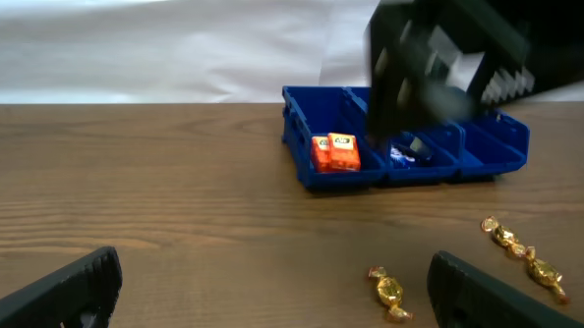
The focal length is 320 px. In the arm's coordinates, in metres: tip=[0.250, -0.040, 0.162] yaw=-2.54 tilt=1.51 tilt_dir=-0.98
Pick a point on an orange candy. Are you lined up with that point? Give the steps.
Orange candy: pixel (343, 142)
Where the gripper would land if lowered straight down: below the image
Gap right in the image ≈ 0.087 m
Gap up in the image ≈ 0.296 m
Image right, in the arm's axes = (cos(yaw), sin(yaw)) = (cos(-2.54), sin(-2.54)) = (-0.824, -0.566)
Image up, in the arm's axes = (-sin(yaw), cos(yaw)) = (0.566, -0.824)
Move = gap right · image right + gap up · image up = 0.087 · (-0.824, -0.566) + 0.296 · (0.566, -0.824) = (0.096, -0.293) m
Goal = tip + move = (0.250, -0.040) + (0.096, -0.293) = (0.346, -0.333) m
Distance to move = √(0.096² + (-0.293)²) = 0.308 m
Lined up (within 0.02 m)? 0.308 ≥ 0.02, so no
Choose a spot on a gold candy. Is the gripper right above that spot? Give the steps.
Gold candy: pixel (544, 273)
Where the gripper would land if lowered straight down: below the image
Gap right in the image ≈ 0.262 m
Gap up in the image ≈ 0.149 m
Image right, in the arm's axes = (cos(yaw), sin(yaw)) = (cos(-2.54), sin(-2.54)) = (-0.824, -0.566)
Image up, in the arm's axes = (-sin(yaw), cos(yaw)) = (0.566, -0.824)
Move = gap right · image right + gap up · image up = 0.262 · (-0.824, -0.566) + 0.149 · (0.566, -0.824) = (-0.132, -0.271) m
Goal = tip + move = (0.250, -0.040) + (-0.132, -0.271) = (0.118, -0.311) m
Distance to move = √((-0.132)² + (-0.271)²) = 0.301 m
Lined up (within 0.02 m)? 0.301 ≥ 0.02, so no
